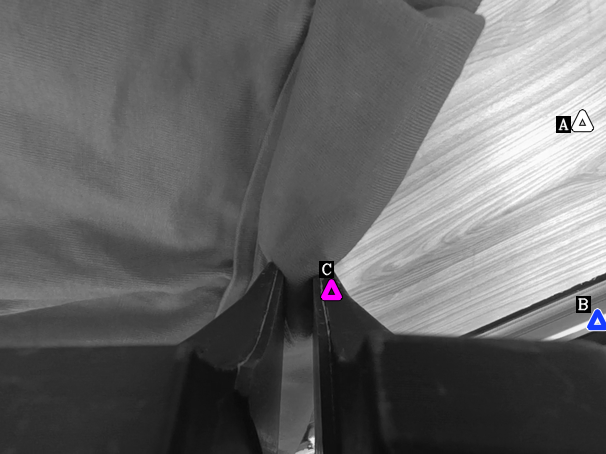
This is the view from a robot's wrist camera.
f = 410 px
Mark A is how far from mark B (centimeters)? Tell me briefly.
Close to 14.3 cm.

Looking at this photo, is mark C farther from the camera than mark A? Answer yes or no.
no

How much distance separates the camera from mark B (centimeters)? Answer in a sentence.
Its depth is about 23.7 cm.

